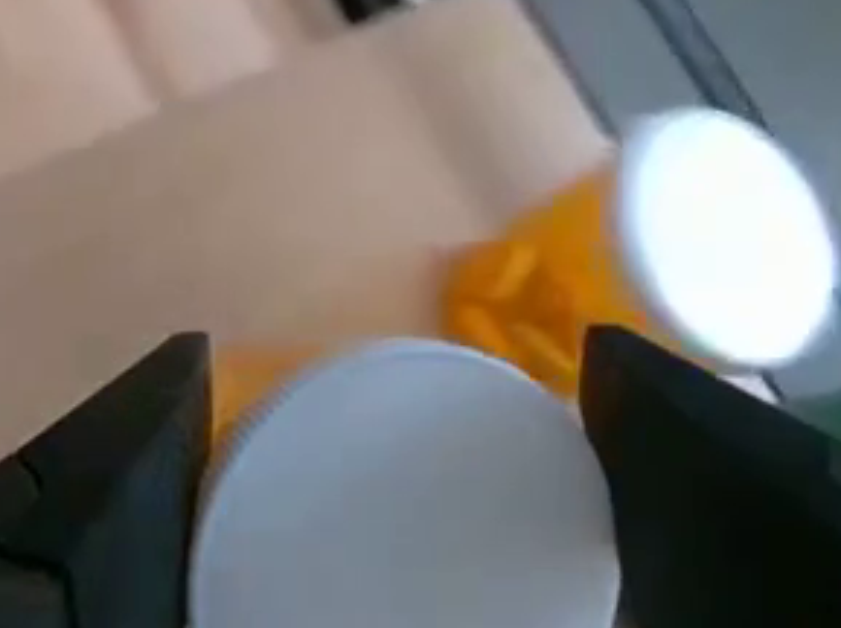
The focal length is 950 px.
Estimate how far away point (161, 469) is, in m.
0.080
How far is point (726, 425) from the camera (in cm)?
7.8
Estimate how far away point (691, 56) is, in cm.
165.3
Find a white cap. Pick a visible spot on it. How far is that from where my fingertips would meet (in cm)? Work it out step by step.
Where the fingertips would meet: pixel (409, 368), depth: about 10.9 cm
White cap: pixel (720, 225), depth: about 14.7 cm
Forward = object depth - fingertip depth = 14.7 - 10.9 = 3.8 cm
Right of the fingertips: about 5.2 cm
Down from the fingertips: about -1.6 cm
Total distance = sqrt(forward^2 + right^2 + down^2) = sqrt(3.8^2 + 5.2^2 + (-1.6)^2) = 6.6 cm
